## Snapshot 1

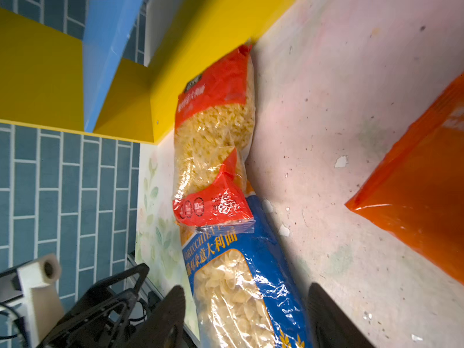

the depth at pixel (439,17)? Roughly 5.4 in from the viewpoint.
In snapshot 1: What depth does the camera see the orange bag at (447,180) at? I'd estimate 4.0 in.
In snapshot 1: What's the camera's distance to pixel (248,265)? It's about 8.4 in away.
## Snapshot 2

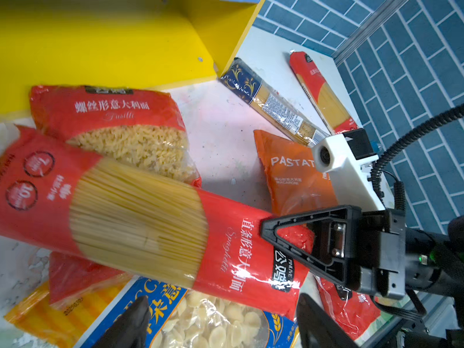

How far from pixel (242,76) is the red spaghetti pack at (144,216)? That's roughly 12.9 in.
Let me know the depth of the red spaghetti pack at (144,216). 6.2 in.
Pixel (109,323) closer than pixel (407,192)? yes
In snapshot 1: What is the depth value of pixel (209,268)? Close to 9.9 in.
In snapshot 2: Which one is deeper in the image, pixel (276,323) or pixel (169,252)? Pixel (276,323) is farther.
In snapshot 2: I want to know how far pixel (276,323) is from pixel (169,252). That's roughly 6.7 in.
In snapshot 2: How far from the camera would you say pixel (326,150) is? Roughly 7.7 in from the viewpoint.
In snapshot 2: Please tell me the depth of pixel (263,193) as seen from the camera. 13.9 in, roughly.
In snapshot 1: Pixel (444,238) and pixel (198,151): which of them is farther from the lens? The farther one is pixel (198,151).
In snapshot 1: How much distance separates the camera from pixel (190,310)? That's 14.4 in.
